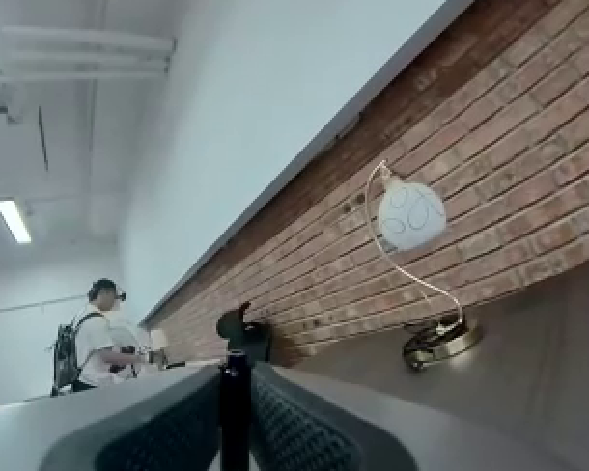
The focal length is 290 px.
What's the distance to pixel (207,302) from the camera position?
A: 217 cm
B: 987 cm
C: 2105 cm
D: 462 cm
A
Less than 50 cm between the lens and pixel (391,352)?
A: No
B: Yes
A
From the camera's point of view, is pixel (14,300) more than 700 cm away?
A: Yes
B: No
B
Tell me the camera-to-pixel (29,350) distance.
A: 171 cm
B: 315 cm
B
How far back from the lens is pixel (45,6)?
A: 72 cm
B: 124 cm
B
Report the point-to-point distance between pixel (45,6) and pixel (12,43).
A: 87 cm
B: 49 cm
B
